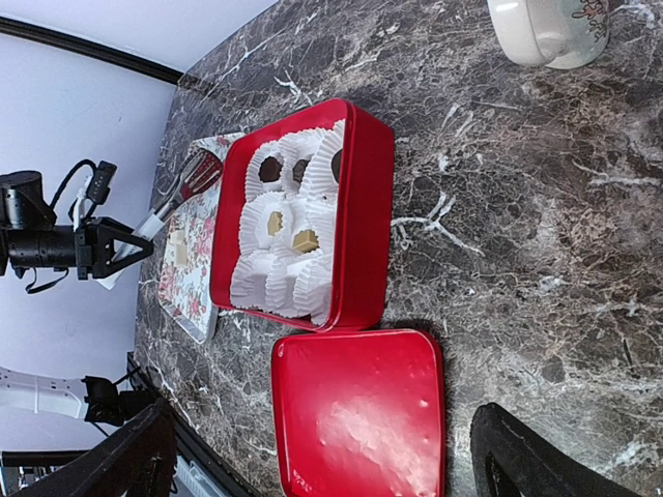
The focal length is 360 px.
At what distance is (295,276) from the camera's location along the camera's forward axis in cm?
34.1

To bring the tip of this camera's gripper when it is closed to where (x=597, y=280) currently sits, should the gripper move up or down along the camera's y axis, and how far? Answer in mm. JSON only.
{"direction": "up", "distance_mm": 33}

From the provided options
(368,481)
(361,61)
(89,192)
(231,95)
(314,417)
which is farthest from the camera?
(231,95)

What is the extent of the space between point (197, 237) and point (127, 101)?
488 millimetres

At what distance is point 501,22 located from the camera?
117mm

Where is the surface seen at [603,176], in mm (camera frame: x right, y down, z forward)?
(175, -45, 170)

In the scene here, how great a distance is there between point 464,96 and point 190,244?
17.88 inches

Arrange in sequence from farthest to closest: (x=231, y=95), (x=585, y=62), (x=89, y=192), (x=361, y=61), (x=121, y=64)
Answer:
1. (x=121, y=64)
2. (x=231, y=95)
3. (x=89, y=192)
4. (x=361, y=61)
5. (x=585, y=62)

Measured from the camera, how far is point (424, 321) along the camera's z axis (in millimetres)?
252

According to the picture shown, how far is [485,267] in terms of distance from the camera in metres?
0.224

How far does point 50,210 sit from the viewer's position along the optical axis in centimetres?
36.1

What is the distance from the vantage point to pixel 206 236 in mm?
506

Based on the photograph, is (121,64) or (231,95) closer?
(231,95)

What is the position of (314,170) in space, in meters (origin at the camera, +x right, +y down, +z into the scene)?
(-0.007, -0.073, 0.323)

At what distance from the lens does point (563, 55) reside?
0.541 feet

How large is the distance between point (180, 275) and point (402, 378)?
42.8 cm

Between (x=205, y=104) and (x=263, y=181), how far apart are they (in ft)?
1.074

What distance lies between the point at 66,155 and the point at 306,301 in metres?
0.711

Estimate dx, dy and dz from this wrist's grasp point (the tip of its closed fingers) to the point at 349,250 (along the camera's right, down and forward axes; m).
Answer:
(0.019, -0.051, 0.156)

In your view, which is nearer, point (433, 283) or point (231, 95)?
point (433, 283)

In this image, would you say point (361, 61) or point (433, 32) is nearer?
point (433, 32)

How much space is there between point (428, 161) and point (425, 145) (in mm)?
14

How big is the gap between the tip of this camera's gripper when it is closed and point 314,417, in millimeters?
243

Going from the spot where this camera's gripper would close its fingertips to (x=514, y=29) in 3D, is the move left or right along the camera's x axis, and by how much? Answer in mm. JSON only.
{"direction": "right", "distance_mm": 82}

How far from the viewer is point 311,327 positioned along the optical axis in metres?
0.258

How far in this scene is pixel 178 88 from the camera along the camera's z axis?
30.00 inches

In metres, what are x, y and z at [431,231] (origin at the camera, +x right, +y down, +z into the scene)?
(0.082, -0.013, 0.258)
